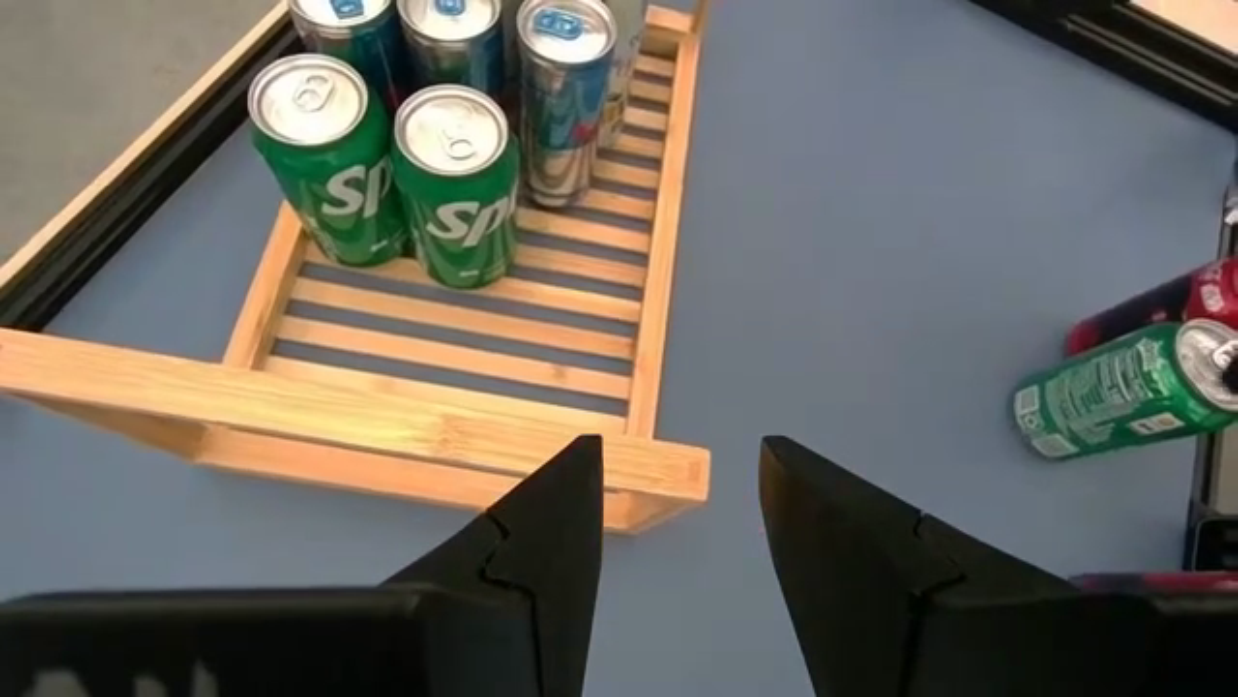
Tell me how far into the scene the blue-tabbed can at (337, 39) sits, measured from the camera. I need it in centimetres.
31.1 cm
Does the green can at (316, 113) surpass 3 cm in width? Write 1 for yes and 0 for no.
1
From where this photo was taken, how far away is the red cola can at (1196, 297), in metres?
0.378 m
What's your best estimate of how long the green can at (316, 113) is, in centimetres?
12.3 cm
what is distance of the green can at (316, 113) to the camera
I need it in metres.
0.302 m
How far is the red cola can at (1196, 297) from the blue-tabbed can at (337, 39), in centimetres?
51.2 cm
